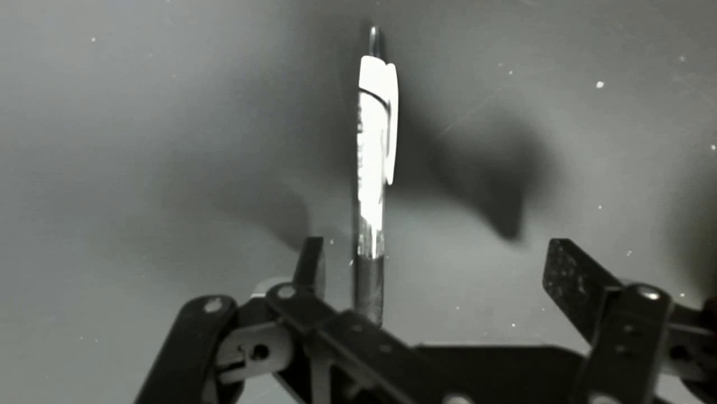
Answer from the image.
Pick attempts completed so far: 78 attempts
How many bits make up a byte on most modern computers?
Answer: Eight bits
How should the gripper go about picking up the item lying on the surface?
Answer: Close the jaws gently around the middle of the barrel so it doesn't roll or slip.
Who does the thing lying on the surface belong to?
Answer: The photo can't tell me that.
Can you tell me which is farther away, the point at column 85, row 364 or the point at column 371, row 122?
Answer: The point at column 85, row 364 is the farther one.
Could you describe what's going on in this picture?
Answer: A pen with a white upper barrel and clip lies on a plain grey surface, with the dark jaws of an open gripper at the bottom of the view.
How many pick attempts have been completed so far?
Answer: 78 attempts
